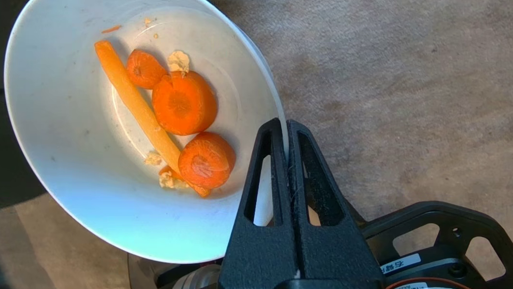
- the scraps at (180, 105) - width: 2.9 centimetres.
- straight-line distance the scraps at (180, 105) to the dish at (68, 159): 6.0 centimetres.
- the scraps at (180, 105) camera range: 14.4 centimetres.
